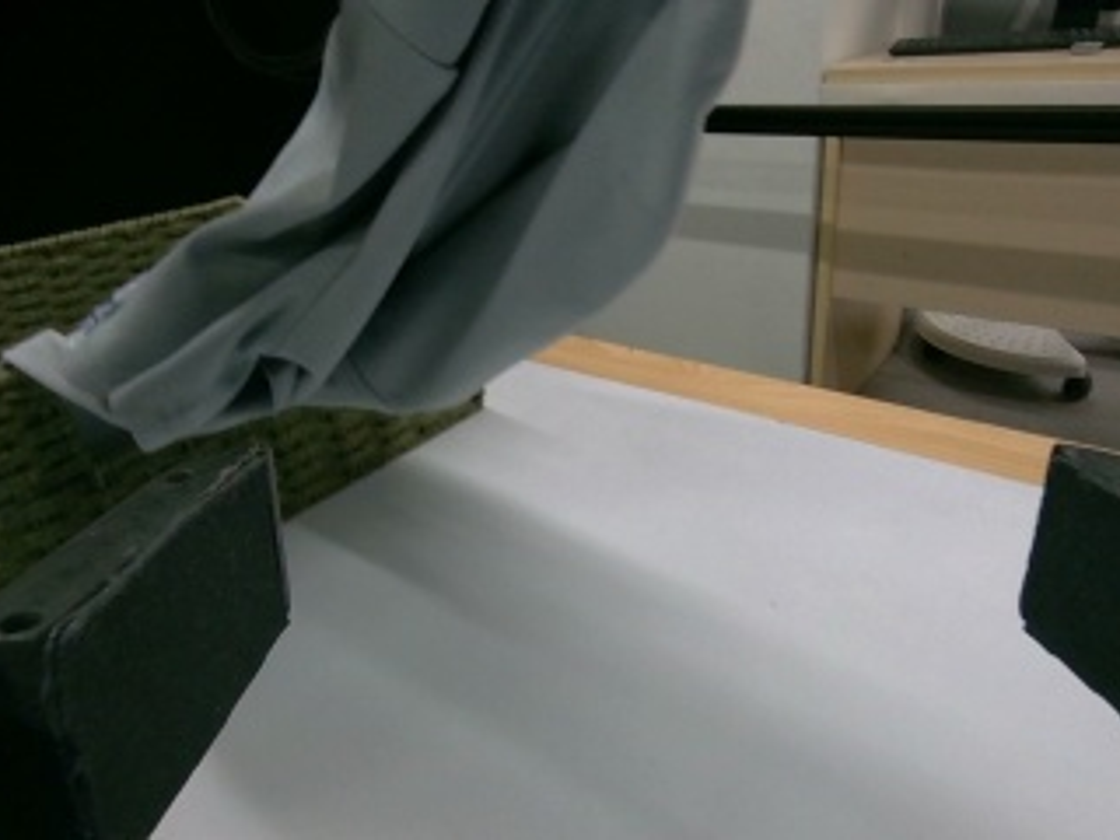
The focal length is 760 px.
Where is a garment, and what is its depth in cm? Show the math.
Location: (456, 211)
Edge pixels: (310, 116), (543, 342)
Size in pixels = sqrt((543 - 310)^2 + (342 - 116)^2) = 325 px
True size ≈ 10.6 cm
Distance = focal length * true size / size in pixels = 760 * 10.6 / 325 = 24.8 cm
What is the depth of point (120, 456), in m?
0.325
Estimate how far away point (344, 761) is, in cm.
26.1
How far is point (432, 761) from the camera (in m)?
0.259
